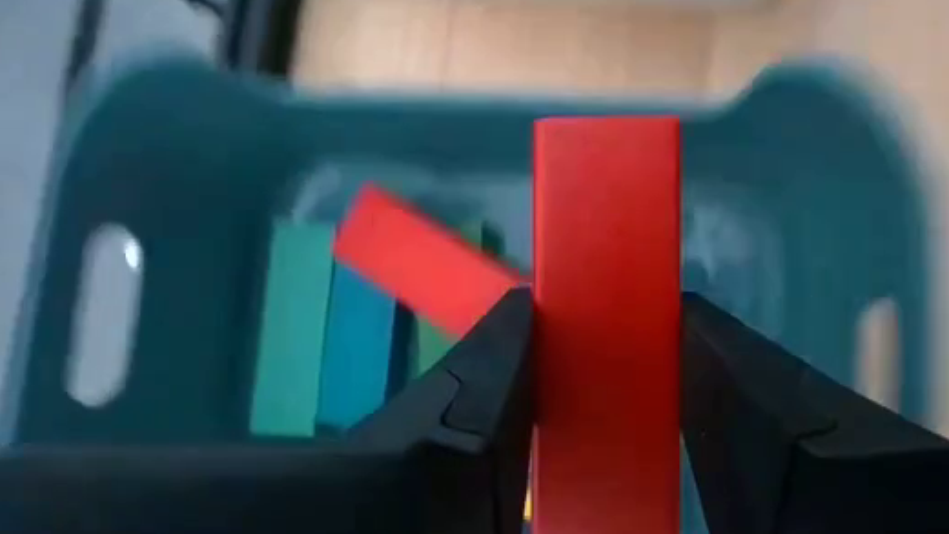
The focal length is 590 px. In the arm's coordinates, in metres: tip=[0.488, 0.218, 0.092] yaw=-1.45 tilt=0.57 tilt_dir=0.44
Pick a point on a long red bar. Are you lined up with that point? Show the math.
Long red bar: pixel (603, 274)
Going straight down, the gripper lands at: (607, 326)
Error right in the image ≈ 0.002 m
Error up in the image ≈ 0.007 m
Image right, in the arm's axes = (cos(yaw), sin(yaw)) = (cos(-1.45), sin(-1.45)) = (0.121, -0.993)
Image up, in the arm's axes = (-sin(yaw), cos(yaw)) = (0.993, 0.121)
Move = error right × image right + error up × image up = 0.002 × (0.121, -0.993) + 0.007 × (0.993, 0.121) = (0.007, -0.001) m
Goal = tip + move = (0.488, 0.218) + (0.007, -0.001) = (0.495, 0.217) m
Distance to move = √(0.007² + (-0.001)²) = 0.007 m
Lined up (within 0.02 m)? 0.007 < 0.02, so yes
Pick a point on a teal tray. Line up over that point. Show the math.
Teal tray: pixel (168, 146)
Going straight down, the gripper lands at: (607, 326)
Error right in the image ≈ -0.126 m
Error up in the image ≈ 0.050 m
Image right, in the arm's axes = (cos(yaw), sin(yaw)) = (cos(-1.45), sin(-1.45)) = (0.121, -0.993)
Image up, in the arm's axes = (-sin(yaw), cos(yaw)) = (0.993, 0.121)
Move = error right × image right + error up × image up = -0.126 × (0.121, -0.993) + 0.050 × (0.993, 0.121) = (0.034, 0.131) m
Goal = tip + move = (0.488, 0.218) + (0.034, 0.131) = (0.522, 0.349) m
Distance to move = √(0.034² + 0.131²) = 0.135 m
Lined up before the move (within 0.02 m)? 0.135 ≥ 0.02, so no
